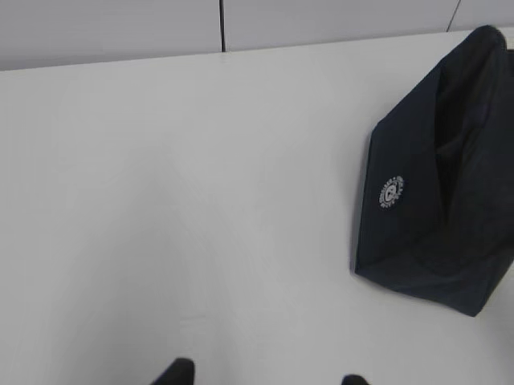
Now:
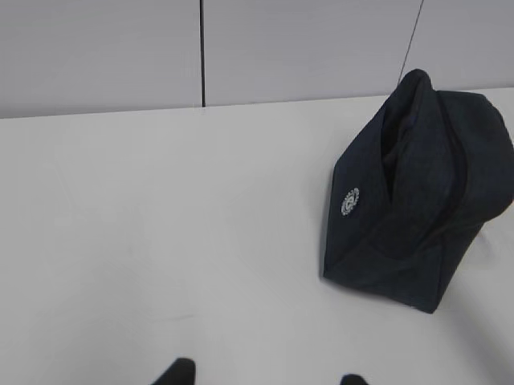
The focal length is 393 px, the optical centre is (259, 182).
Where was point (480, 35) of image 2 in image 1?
out of view
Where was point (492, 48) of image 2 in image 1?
out of view
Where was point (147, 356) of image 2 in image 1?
out of view
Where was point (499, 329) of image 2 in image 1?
out of view
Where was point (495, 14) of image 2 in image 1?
out of view
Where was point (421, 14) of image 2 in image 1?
out of view
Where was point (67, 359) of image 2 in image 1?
out of view
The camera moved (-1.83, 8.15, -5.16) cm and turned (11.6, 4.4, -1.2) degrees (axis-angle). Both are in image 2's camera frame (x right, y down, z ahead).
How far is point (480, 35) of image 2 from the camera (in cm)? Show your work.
Same point in image 1: out of view, so can't triangulate
Depth by eye ≈ 55.8 cm
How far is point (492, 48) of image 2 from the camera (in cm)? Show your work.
Same point in image 1: out of view, so can't triangulate
Depth by eye ≈ 57.8 cm
